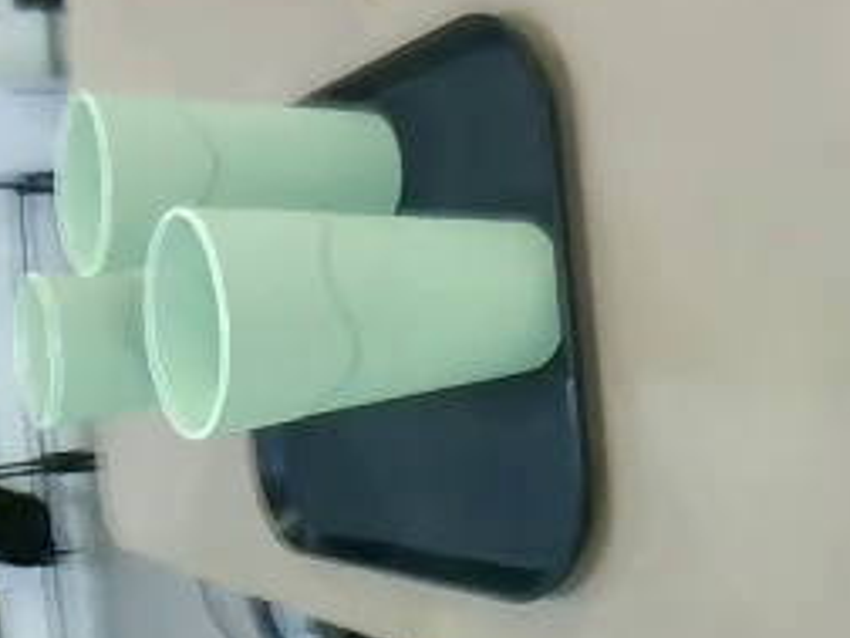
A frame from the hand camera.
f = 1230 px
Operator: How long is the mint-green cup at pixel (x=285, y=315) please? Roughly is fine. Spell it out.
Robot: one hundred sixty-nine millimetres
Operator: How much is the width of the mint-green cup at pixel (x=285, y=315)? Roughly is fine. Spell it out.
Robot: seventy millimetres
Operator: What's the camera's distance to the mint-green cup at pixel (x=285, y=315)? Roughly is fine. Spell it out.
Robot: four hundred twenty-six millimetres
